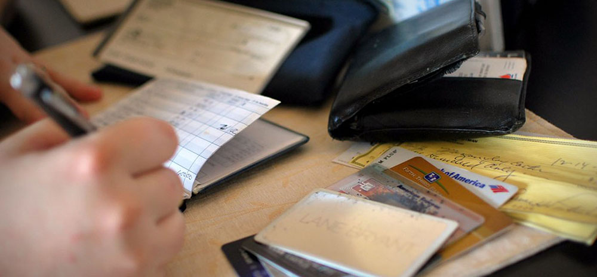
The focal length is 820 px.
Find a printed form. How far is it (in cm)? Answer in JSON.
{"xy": [191, 118], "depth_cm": 54.0}
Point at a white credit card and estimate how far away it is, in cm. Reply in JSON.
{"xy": [458, 174], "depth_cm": 45.9}
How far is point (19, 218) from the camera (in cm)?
37.2
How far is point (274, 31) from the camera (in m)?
0.647
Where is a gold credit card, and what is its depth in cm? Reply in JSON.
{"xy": [456, 194], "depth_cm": 44.3}
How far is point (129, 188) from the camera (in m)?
0.374
